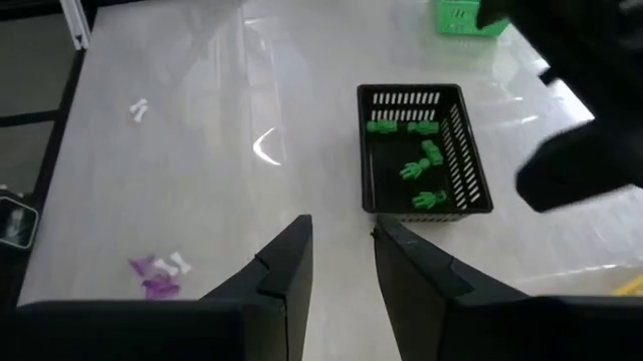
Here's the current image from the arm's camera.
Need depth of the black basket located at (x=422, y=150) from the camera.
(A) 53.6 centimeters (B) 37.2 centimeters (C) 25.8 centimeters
(B) 37.2 centimeters
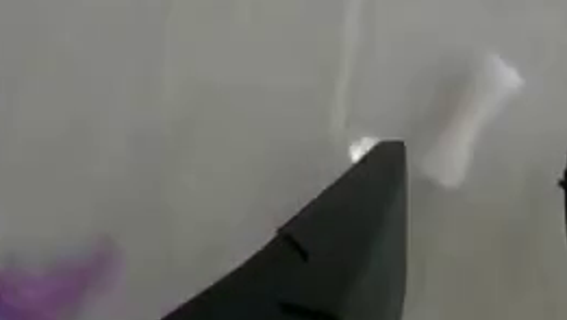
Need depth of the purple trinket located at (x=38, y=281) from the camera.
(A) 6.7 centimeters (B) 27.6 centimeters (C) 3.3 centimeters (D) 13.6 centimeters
(D) 13.6 centimeters
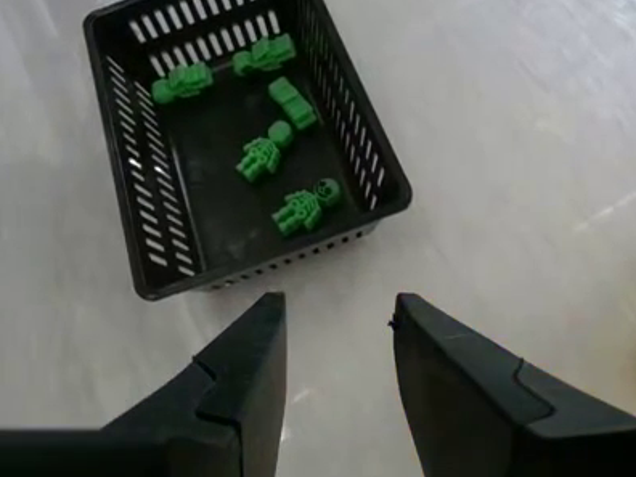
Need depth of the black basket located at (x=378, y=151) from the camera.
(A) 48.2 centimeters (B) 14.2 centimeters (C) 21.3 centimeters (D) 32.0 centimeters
(C) 21.3 centimeters
